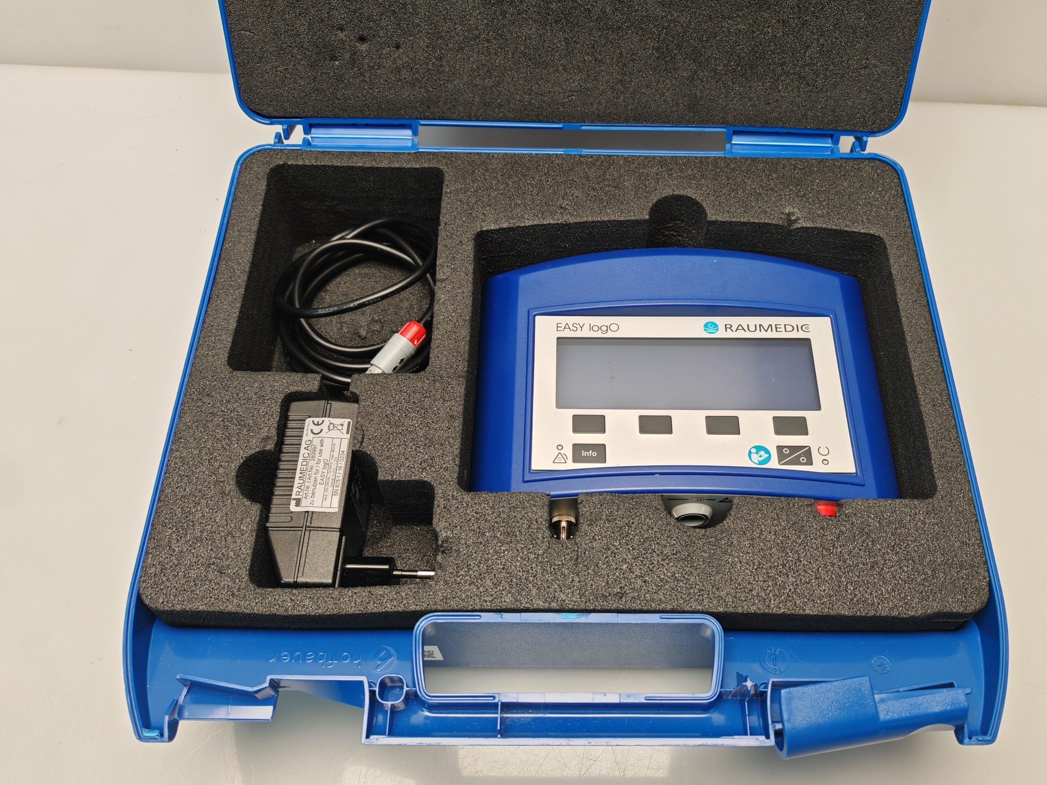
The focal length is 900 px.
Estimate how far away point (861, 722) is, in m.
0.362
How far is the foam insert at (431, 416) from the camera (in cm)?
48.2
